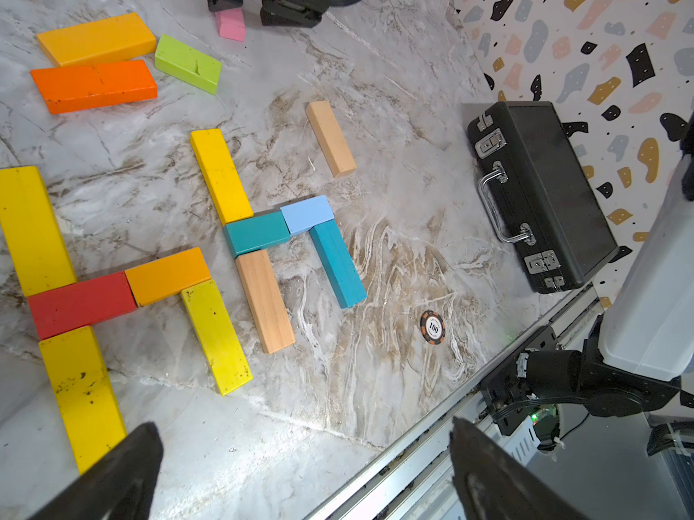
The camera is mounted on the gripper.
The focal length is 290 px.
(1) Side offset from my fingertips to the light blue block at column 345, row 280? Give it in meters.
Solution: Looks like 0.04m to the right.
(2) Side offset from my fingertips to the orange bar at column 85, row 87? Give it in meters.
Solution: Looks like 0.19m to the left.
(3) Side offset from my fingertips to the yellow leg block at column 44, row 269? Give it in meters.
Solution: Looks like 0.18m to the left.
(4) In the direction the gripper is pointing, how far off is the orange bar at column 85, row 87? Give it in meters.
Solution: Looks like 0.23m.
(5) Determine if the end effector, advanced 0.19m along its pointing direction, would still be short of the yellow leg block at column 44, row 269. Reply YES or NO.
Solution: NO
(6) How far away along the pointing direction is the light blue block at column 345, row 280 from the gripper fingertips? Give it in meters.
Solution: Close to 0.21m.
(7) Is the orange bar at column 85, row 87 higher or lower than the gripper's aim point in the wrist camera, and by what distance? Give it in meters.
Solution: Shift 0.11m up to line up.
